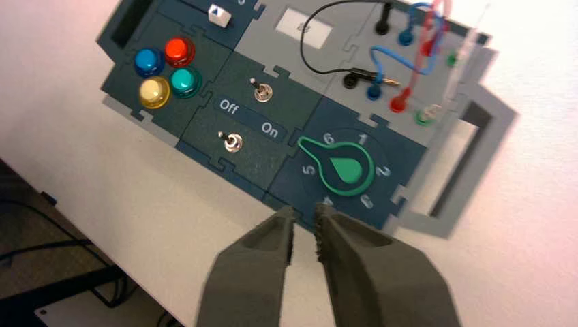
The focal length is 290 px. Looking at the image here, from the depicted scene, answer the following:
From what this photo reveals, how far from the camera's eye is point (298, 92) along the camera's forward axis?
26.5 cm

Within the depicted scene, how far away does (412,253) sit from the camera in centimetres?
8.5

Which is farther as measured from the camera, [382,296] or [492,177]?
[492,177]

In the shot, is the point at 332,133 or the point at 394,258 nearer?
the point at 394,258

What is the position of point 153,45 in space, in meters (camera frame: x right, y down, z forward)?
(-0.138, -0.121, 0.298)

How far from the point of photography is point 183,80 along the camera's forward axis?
27.6 cm

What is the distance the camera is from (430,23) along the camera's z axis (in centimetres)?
25.0

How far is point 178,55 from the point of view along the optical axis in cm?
28.1

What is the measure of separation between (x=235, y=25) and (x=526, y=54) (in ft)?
0.893

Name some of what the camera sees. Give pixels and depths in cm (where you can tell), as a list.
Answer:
- red wire [424,31]
- green knob [347,171]: 22.6 cm
- black wire [302,42]
- blue wire [393,54]

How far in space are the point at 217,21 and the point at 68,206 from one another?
1.048 feet

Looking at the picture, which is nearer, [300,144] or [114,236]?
[300,144]

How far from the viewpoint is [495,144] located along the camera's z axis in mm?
231

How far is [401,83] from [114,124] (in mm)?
360

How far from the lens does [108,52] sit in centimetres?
30.5

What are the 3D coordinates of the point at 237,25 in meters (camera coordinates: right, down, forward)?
(-0.049, -0.135, 0.285)

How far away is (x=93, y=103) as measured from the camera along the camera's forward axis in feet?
1.311

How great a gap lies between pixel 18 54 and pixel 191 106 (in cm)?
36.8
